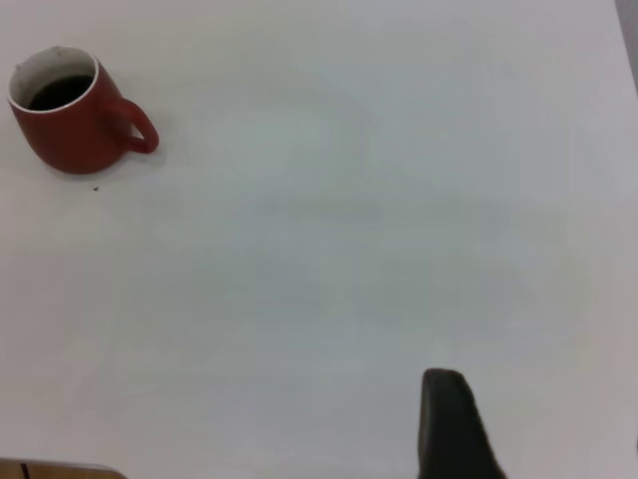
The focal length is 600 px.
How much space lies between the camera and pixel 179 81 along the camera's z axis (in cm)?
63.6

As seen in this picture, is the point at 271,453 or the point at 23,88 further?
the point at 23,88

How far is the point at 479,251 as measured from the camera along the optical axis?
535 millimetres

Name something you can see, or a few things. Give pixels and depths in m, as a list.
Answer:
- cup (71,118): 0.516 m

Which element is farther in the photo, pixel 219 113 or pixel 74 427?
pixel 219 113

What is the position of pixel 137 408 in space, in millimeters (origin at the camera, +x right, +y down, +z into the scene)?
(-136, 126, 470)

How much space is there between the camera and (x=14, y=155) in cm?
59.0

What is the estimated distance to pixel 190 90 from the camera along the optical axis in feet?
2.068

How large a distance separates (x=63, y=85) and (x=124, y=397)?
0.301 metres

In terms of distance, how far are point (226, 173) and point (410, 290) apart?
207mm

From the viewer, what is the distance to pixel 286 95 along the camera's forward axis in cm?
62.7

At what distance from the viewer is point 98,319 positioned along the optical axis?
506 millimetres

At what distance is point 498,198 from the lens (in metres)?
0.563

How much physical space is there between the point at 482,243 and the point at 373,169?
0.408 ft

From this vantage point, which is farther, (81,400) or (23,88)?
(23,88)

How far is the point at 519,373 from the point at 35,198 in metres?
0.452

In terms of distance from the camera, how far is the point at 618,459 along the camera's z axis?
1.472ft

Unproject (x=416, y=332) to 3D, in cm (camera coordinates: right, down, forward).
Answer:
(8.4, 7.2, 49.9)
